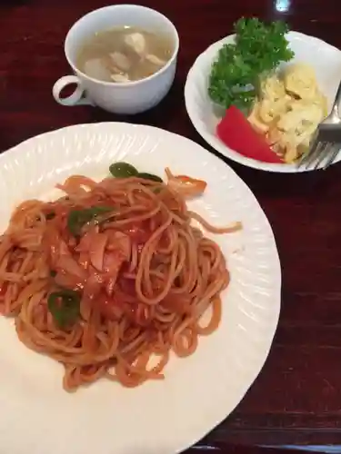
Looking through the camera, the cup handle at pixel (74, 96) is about 0.692 m away.
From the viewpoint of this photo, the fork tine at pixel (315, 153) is 0.669 m away.
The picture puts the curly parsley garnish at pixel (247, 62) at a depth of 0.699 m.
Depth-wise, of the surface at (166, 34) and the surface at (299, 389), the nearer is the surface at (299, 389).
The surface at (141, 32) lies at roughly 0.716 m from the camera.
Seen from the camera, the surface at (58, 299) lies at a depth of 0.609 m.
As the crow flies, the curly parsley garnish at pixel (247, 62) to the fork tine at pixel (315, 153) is 0.094 m.
